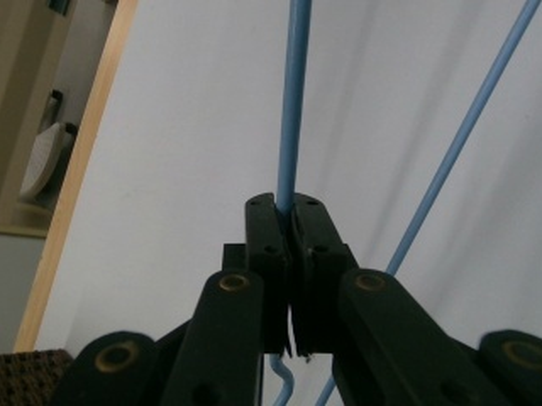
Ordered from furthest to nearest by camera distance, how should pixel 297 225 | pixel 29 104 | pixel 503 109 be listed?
1. pixel 29 104
2. pixel 503 109
3. pixel 297 225

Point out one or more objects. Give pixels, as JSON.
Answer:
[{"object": "blue wire", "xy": [295, 102]}]

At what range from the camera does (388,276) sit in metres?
0.08

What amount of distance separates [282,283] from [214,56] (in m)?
0.27

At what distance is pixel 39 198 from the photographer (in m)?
1.72

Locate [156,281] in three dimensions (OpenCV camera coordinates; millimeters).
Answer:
(-96, 66, 303)

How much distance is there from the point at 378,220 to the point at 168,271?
0.17 meters

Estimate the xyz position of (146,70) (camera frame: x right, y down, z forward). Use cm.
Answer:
(-12.6, -13.5, 36.3)

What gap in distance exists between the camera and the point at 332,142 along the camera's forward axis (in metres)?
0.23

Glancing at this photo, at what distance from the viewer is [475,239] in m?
0.18

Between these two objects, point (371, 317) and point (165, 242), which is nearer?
point (371, 317)

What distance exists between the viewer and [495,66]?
0.18 metres

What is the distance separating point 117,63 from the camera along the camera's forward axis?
1.312 feet

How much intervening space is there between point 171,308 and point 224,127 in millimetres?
149

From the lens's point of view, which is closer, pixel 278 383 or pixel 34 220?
pixel 278 383

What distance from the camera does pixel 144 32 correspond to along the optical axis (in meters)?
0.38

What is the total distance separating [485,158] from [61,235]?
1.483 ft

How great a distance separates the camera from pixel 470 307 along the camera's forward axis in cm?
17.4
